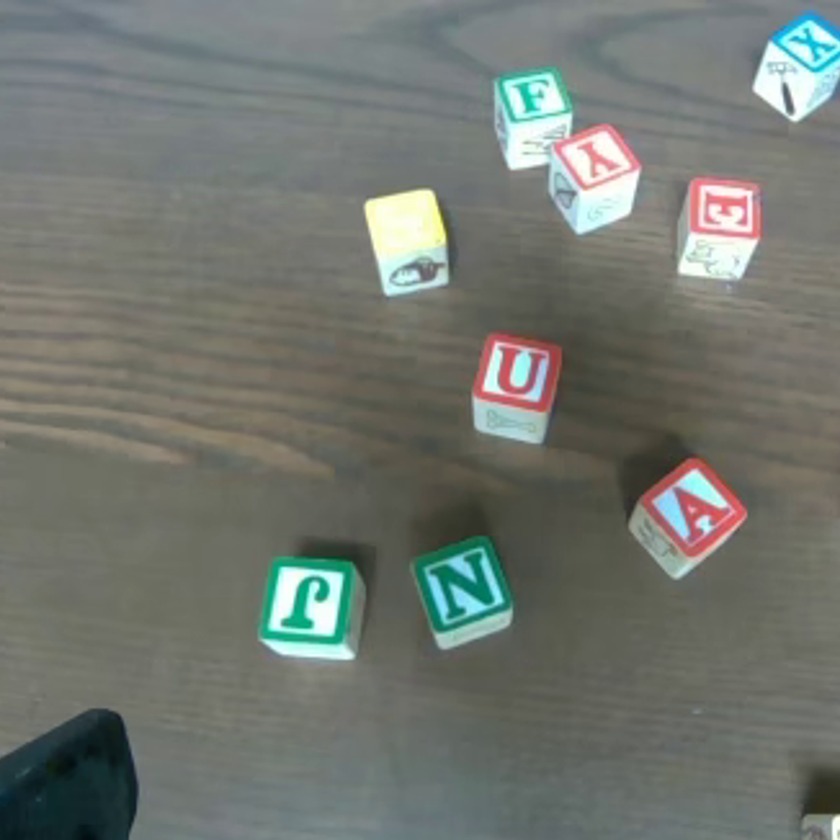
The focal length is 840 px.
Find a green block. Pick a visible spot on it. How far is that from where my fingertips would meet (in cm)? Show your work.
Where the fingertips would meet: at (497, 761), depth: about 9.5 cm
Green block: at (462, 588), depth: about 29.3 cm
Ahead = object depth - fingertip depth = 29.3 - 9.5 = 19.8 cm
Right of the fingertips: about -1.4 cm
Down from the fingertips: about 0.9 cm
Straight-line distance = sqrt(ahead^2 + right^2 + down^2) = sqrt(19.8^2 + (-1.4)^2 + 0.9^2) = 19.9 cm
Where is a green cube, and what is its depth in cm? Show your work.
Pixel: (313, 588)
Edges: (265, 604), (362, 611)
Apparent span = sqrt((362 - 265)^2 + (611 - 604)^2) = 97 px
Physical span: about 3.4 cm
Distance from the camera = focal length * physical span / apparent span = 840 * 3.4 / 97 = 29.4 cm
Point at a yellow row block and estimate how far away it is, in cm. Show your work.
Pixel: (405, 220)
Edges: (369, 229), (439, 215)
Apparent span = sqrt((439 - 369)^2 + (229 - 215)^2) = 71 px
Physical span: about 3.0 cm
Distance from the camera = focal length * physical span / apparent span = 840 * 3.0 / 71 = 35.5 cm
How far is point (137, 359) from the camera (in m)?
0.361
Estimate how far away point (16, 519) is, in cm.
33.3
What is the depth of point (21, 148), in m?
0.406
